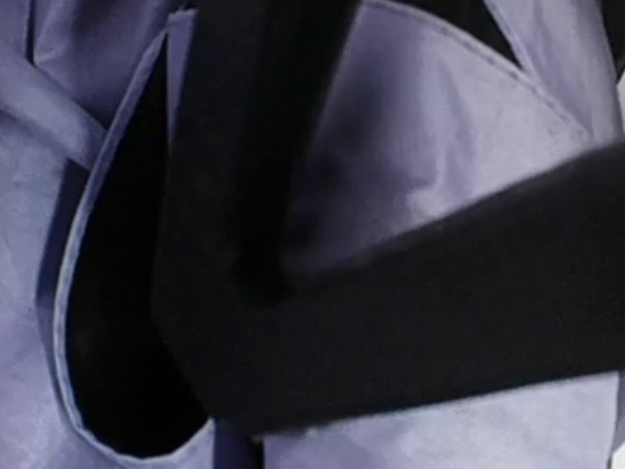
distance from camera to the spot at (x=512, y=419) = 5.7 cm
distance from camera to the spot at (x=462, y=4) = 6.5 cm
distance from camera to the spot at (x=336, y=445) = 5.9 cm
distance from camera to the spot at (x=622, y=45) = 10.4 cm
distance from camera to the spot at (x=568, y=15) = 7.1 cm
